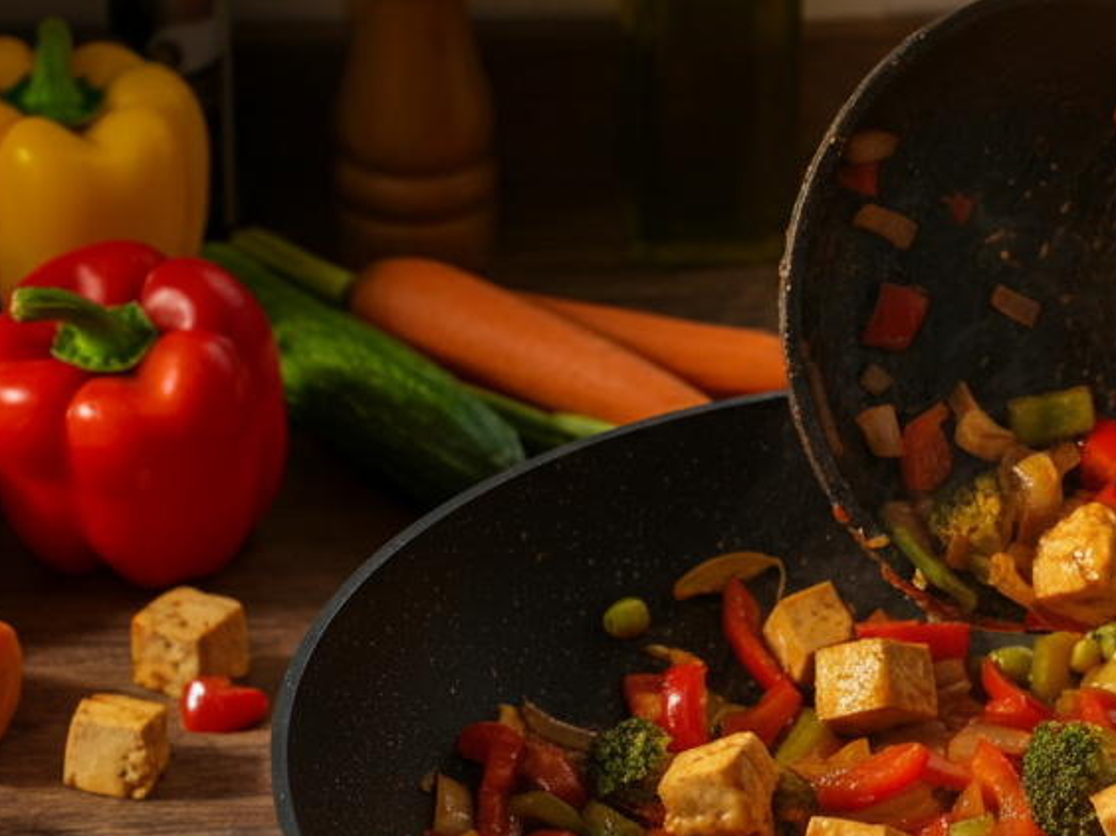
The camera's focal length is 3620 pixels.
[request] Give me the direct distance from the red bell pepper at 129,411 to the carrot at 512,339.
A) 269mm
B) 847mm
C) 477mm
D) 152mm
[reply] D) 152mm
